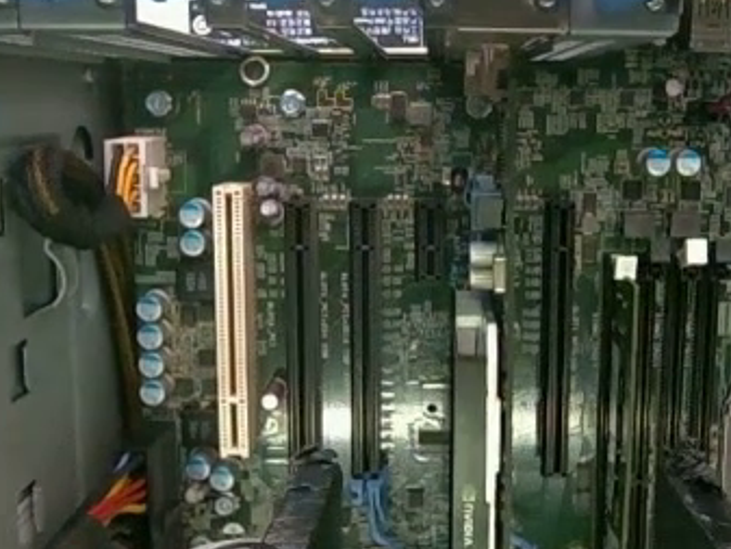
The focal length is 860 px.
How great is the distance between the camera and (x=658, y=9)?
151 mm

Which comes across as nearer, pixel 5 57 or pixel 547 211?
pixel 5 57

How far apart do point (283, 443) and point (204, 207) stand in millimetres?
81

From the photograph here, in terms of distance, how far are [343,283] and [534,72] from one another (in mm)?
90

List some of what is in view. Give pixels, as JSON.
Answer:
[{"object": "gpu", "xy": [476, 441]}]

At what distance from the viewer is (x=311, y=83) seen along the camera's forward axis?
0.27m

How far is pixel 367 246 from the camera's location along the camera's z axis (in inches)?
10.62

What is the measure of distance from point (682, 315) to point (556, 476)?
0.220 ft

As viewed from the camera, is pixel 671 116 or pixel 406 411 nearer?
pixel 671 116

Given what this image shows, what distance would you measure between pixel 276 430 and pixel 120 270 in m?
0.07

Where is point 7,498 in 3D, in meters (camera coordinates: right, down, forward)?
(-0.088, 0.055, 0.225)

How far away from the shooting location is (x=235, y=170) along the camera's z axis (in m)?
0.27

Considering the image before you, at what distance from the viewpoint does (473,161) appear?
0.27m

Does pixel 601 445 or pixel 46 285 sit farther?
pixel 601 445

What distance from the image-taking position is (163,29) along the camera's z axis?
7.13 inches

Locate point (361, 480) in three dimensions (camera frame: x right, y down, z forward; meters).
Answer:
(-0.001, 0.066, 0.283)

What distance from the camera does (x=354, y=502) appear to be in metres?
0.29

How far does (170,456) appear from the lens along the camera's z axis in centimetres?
28.2
